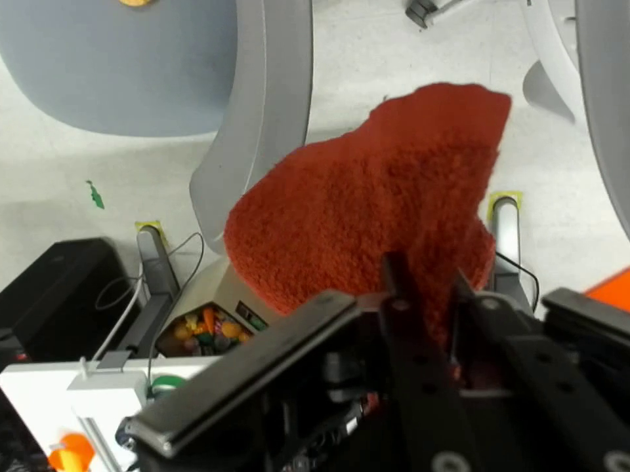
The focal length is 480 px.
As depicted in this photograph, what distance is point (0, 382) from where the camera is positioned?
0.991 m

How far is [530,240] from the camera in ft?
4.439

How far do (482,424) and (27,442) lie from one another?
61.75 inches

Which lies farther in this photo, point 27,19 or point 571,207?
point 571,207

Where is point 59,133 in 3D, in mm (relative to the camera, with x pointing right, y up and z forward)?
(-708, 285, 1374)

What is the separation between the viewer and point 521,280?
138.7 cm

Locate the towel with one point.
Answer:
(371,203)

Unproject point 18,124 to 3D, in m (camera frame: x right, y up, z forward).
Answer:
(-0.818, 0.308, 1.374)

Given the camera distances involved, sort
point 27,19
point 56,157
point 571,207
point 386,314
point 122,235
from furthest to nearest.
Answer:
point 122,235
point 56,157
point 571,207
point 27,19
point 386,314

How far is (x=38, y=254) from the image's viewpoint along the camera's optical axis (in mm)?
1601

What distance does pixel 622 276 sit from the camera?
1354 millimetres

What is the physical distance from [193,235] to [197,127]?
694 mm

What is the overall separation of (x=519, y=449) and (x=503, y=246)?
52.43 inches

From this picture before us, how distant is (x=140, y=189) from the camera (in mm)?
1435

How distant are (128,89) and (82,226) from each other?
851 mm

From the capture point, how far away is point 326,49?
1160 millimetres

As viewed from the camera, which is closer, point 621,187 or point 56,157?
point 621,187

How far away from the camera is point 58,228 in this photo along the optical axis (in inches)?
60.67
